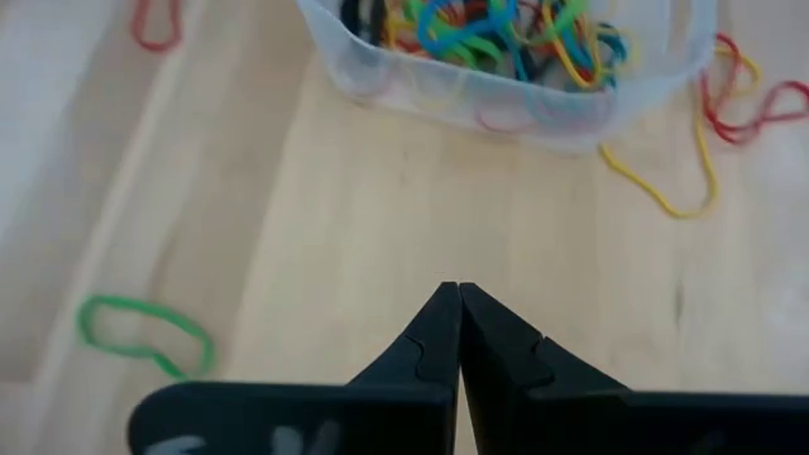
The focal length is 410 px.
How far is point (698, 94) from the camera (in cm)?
26.5
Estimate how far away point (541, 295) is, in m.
0.224
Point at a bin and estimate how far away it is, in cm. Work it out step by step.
Pixel: (378, 63)
Opposite edges: (333, 75), (690, 75)
Span in pixels = 690 - 333 = 357 px
Actual span ≈ 18.4 cm
Distance = focal length · actual span / span in pixels = 410 · 18.4 / 357 = 21.1 cm
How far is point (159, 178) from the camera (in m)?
0.239
